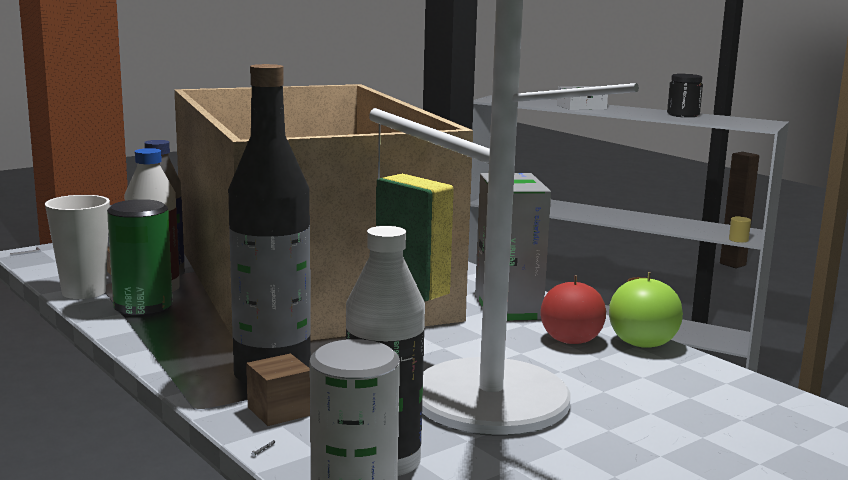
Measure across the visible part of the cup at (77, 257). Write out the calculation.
True size ≈ 12.6 cm
Opposite edges: (77, 195), (77, 298)
Size in pixels = 298 - 195 = 103 px
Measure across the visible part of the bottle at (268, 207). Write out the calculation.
True size ≈ 27.4 cm
Opposite edges: (267, 64), (270, 357)
Size in pixels = √((270 - 267)² + (357 - 64)²) = 293 px
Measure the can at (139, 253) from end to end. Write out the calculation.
True size ≈ 12.9 cm
Opposite edges: (136, 200), (144, 315)
Size in pixels = √((144 - 136)² + (315 - 200)²) = 115 px
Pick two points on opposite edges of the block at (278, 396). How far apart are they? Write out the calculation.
True size ≈ 6.0 cm
Opposite edges: (277, 356), (279, 422)
Size in pixels = √((279 - 277)² + (422 - 356)²) = 66 px
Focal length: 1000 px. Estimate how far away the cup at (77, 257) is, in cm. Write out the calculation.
Depth = focal length · true size / size in pixels = 1000 · 12.6 / 103 = 122.3 cm
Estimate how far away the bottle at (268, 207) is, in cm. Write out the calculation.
Depth = focal length · true size / size in pixels = 1000 · 27.4 / 293 = 93.5 cm
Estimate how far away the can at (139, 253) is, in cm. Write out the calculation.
Depth = focal length · true size / size in pixels = 1000 · 12.9 / 115 = 112.2 cm
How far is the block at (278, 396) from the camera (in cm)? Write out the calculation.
Depth = focal length · true size / size in pixels = 1000 · 6.0 / 66 = 90.9 cm
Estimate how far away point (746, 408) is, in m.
0.945
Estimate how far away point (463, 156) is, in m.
1.085
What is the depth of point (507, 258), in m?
0.900
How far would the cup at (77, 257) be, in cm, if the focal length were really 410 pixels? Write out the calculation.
Depth = focal length · true size / size in pixels = 410 · 12.6 / 103 = 50.2 cm
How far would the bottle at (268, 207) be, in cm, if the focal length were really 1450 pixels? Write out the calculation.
Depth = focal length · true size / size in pixels = 1450 · 27.4 / 293 = 135.6 cm
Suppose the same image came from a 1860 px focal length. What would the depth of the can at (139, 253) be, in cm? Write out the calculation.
Depth = focal length · true size / size in pixels = 1860 · 12.9 / 115 = 208.6 cm
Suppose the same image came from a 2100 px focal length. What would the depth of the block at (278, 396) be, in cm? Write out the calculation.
Depth = focal length · true size / size in pixels = 2100 · 6.0 / 66 = 190.9 cm
